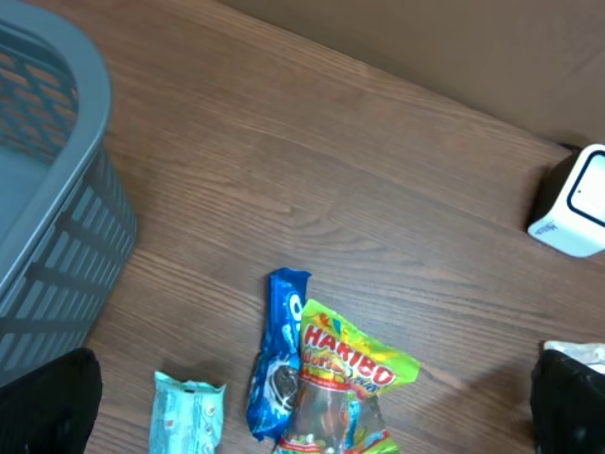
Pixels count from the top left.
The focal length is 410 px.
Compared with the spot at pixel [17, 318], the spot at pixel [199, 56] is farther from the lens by 31.7cm.
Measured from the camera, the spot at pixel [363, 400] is 44.8cm away.
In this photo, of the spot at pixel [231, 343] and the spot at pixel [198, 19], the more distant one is the spot at pixel [198, 19].
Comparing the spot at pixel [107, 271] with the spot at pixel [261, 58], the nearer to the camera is the spot at pixel [107, 271].
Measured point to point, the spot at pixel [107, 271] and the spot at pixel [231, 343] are 15.8cm apart.
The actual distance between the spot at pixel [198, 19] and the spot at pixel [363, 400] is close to 56.0cm.
